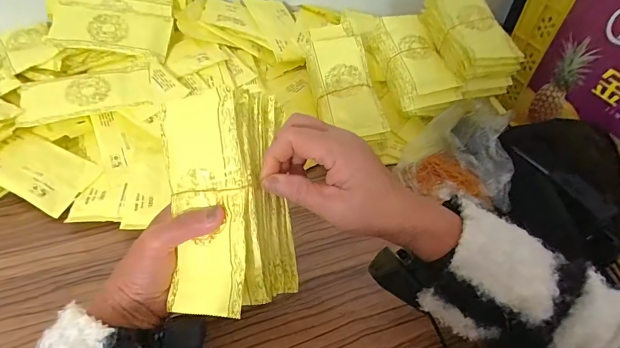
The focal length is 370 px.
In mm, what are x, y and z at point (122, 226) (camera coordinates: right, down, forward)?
(-225, 63, 440)

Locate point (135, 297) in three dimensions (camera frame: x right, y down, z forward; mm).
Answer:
(-137, 97, 289)

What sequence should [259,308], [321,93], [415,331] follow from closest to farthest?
1. [415,331]
2. [259,308]
3. [321,93]

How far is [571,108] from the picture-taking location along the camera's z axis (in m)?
0.544

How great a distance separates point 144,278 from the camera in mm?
290

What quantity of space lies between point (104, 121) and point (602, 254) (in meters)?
0.672

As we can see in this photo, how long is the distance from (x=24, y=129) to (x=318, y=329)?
1.555 ft

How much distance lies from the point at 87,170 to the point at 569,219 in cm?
62.1

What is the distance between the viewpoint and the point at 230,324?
0.397m

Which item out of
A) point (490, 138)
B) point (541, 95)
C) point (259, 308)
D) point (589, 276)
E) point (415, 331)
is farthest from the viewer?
point (541, 95)

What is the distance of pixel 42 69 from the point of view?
0.553m

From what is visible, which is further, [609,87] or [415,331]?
[609,87]

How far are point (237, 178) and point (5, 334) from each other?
29.0 centimetres

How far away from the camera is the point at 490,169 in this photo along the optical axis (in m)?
0.479

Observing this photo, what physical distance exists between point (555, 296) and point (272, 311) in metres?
0.268

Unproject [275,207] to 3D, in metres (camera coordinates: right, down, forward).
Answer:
(-0.030, 0.029, 0.320)

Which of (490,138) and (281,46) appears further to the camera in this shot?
(281,46)

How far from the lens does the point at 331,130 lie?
0.973 ft

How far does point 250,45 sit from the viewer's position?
0.662m

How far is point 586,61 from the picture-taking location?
0.500m

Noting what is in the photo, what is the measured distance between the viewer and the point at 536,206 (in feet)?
1.620

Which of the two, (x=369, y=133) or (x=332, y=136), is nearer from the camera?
(x=332, y=136)

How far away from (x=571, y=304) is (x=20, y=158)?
2.055ft
